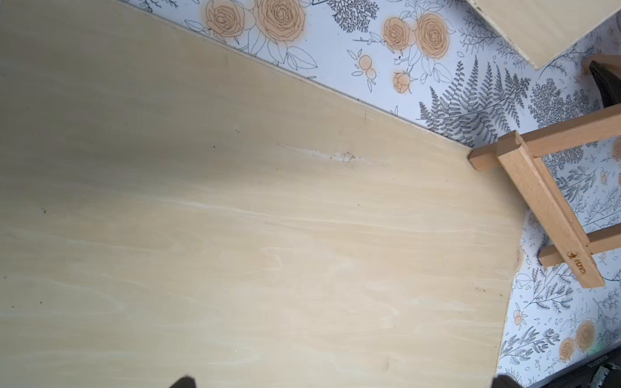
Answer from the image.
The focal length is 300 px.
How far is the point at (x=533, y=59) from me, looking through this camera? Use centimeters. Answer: I'd say 25.7 cm.
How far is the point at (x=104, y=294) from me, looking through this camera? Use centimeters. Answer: I'd say 20.6 cm.
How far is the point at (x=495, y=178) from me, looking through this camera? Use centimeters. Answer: I'd say 30.6 cm.
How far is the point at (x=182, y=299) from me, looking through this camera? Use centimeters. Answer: I'd say 21.9 cm.
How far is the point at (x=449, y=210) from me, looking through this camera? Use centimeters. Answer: I'd say 28.9 cm.
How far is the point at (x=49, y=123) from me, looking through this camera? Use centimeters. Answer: I'd say 20.3 cm.
